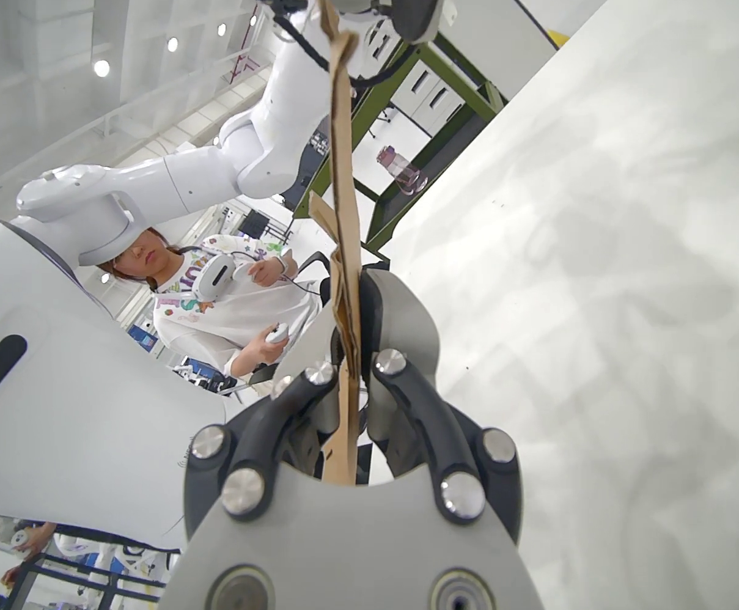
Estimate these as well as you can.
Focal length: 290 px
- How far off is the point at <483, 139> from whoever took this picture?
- 18.1in.
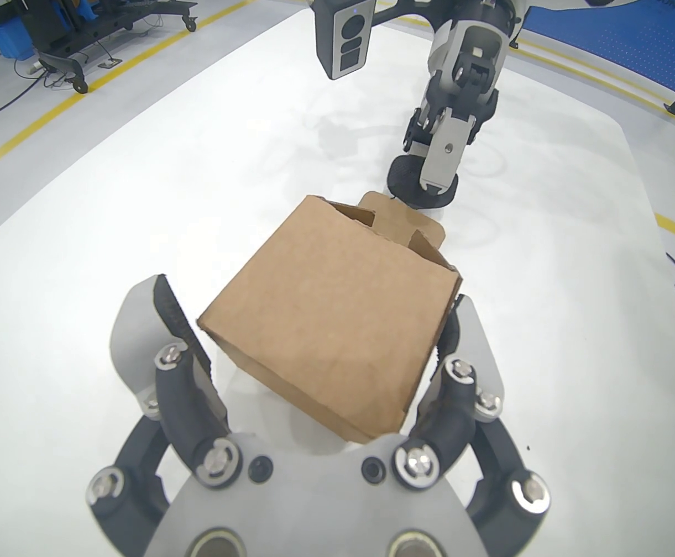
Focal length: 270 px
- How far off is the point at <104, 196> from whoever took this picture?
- 8.2in.
